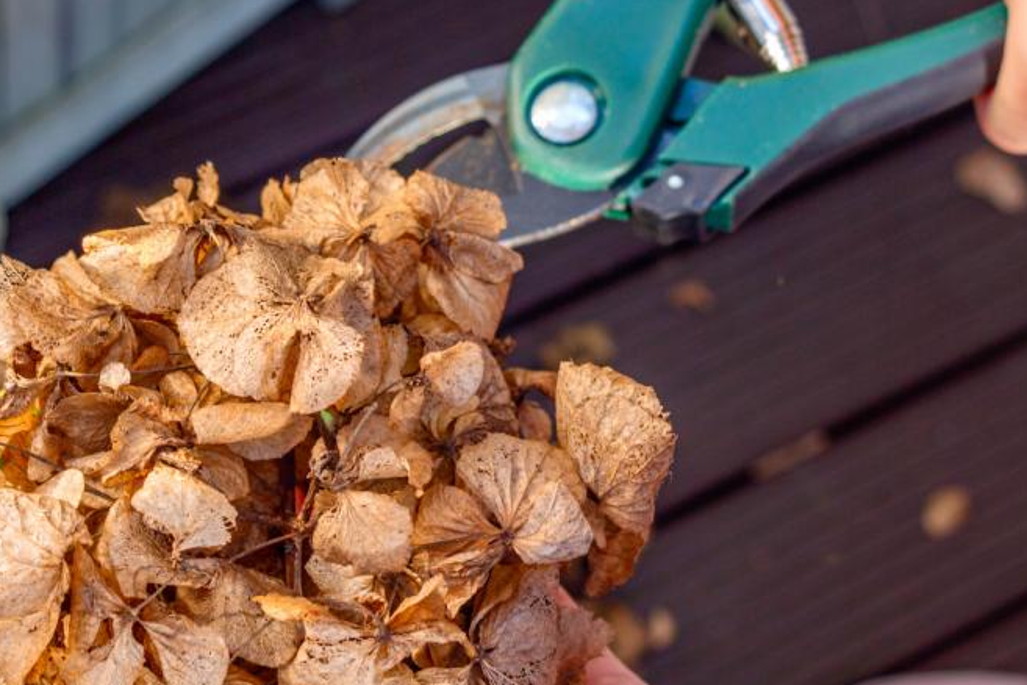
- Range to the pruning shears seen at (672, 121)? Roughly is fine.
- About 59 centimetres from the camera.
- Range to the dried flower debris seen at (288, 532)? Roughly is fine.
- About 47 centimetres from the camera.
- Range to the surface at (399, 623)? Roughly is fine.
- About 45 centimetres from the camera.
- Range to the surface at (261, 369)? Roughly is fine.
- About 45 centimetres from the camera.
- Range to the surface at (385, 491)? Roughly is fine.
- About 46 centimetres from the camera.
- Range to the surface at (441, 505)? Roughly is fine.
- About 46 centimetres from the camera.
